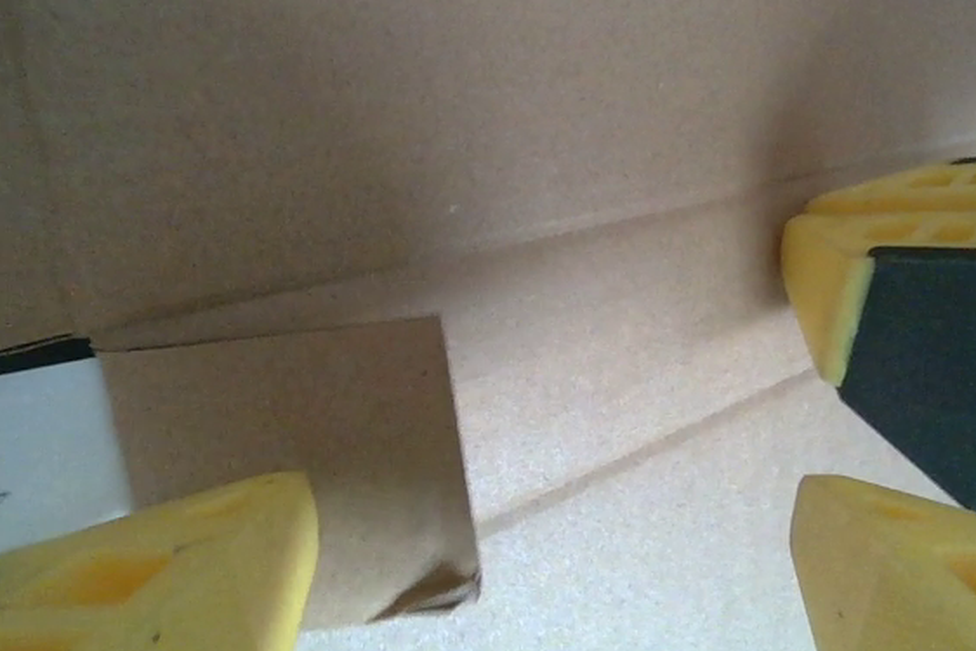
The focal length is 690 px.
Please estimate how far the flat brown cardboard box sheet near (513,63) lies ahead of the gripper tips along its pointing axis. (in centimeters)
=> 6.0
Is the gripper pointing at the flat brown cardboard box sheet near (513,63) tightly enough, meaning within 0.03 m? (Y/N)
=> N
